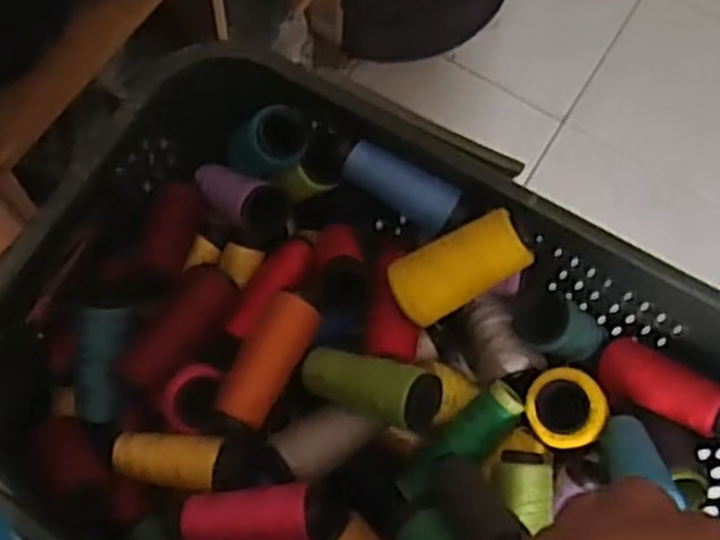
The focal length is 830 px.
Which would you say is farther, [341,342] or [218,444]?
[341,342]

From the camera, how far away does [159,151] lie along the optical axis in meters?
0.74

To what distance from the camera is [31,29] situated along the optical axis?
2.604 feet

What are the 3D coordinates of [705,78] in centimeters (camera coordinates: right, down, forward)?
(67.4, -37.3, 159.9)

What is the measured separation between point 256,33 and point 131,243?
53.9 centimetres

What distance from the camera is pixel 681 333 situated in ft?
2.20

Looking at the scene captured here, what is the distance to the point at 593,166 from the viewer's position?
1.52 metres

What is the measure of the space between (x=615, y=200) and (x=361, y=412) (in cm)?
103.4

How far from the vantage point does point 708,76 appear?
62.96 inches

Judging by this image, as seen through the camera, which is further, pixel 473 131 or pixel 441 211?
pixel 473 131

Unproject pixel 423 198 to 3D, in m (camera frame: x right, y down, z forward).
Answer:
(0.050, -0.057, 0.659)

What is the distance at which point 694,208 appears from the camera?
1.52 m

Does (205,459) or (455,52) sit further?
(455,52)

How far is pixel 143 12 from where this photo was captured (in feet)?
2.85

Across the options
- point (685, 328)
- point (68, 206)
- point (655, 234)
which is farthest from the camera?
point (655, 234)

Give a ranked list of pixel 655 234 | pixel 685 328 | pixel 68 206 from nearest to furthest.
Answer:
1. pixel 68 206
2. pixel 685 328
3. pixel 655 234

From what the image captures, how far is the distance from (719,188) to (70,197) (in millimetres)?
1268

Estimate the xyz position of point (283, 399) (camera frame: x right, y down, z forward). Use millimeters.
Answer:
(-59, 100, 649)

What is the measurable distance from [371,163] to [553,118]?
38.49 inches

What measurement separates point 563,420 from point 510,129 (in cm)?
96.9

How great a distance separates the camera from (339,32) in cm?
144.9

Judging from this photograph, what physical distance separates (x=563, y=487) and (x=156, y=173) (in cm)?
43.1

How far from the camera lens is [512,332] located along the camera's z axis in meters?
0.67
